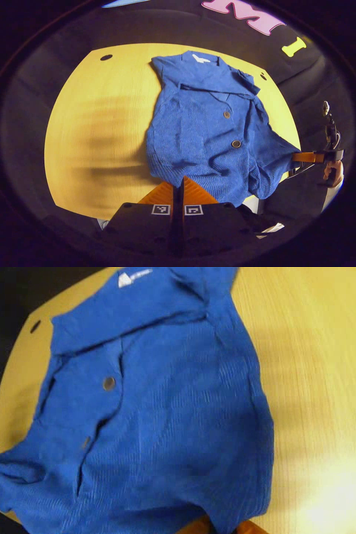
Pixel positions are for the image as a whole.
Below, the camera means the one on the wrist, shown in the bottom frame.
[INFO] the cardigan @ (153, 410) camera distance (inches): 11.4
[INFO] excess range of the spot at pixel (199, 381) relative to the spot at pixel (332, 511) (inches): 4.2
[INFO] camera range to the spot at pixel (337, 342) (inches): 9.0
